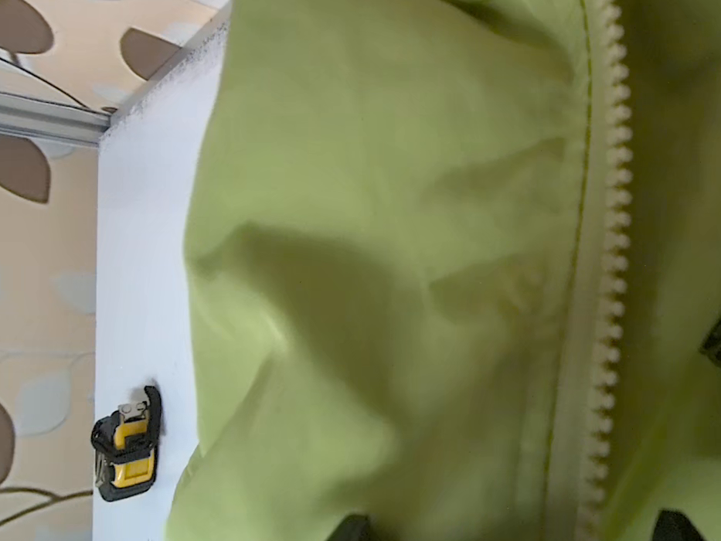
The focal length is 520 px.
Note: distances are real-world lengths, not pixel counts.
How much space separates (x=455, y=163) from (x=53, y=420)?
2.401 ft

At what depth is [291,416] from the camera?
0.124 m

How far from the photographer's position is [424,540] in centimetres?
10.1

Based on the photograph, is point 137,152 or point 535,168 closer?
point 535,168

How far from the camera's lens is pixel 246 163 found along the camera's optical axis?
0.476 feet

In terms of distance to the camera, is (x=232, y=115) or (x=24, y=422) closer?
(x=232, y=115)

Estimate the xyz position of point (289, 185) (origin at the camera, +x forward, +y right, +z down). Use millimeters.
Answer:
(137, -15, -20)

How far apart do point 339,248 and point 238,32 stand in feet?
0.200

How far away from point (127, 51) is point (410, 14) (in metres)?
0.533

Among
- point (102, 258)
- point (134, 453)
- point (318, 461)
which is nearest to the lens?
point (318, 461)

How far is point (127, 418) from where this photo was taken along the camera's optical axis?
0.513 m

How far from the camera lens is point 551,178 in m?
0.098

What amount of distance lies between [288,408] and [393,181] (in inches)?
2.06

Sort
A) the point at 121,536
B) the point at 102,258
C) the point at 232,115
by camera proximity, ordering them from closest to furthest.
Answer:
the point at 232,115 < the point at 121,536 < the point at 102,258

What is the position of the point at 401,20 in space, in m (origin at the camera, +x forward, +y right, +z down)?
(0.118, 0.010, -0.053)

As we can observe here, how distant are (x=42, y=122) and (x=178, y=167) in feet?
0.992

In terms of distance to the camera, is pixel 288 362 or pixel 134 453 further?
pixel 134 453

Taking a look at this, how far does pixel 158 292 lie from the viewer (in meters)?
0.538

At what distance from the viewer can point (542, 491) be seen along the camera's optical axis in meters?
0.094

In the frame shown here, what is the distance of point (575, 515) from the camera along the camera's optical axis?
91 mm

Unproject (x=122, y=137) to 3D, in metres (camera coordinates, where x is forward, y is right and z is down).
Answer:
(0.634, -0.235, -0.133)

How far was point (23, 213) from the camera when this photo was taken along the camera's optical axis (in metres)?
0.731

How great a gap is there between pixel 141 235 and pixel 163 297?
84mm
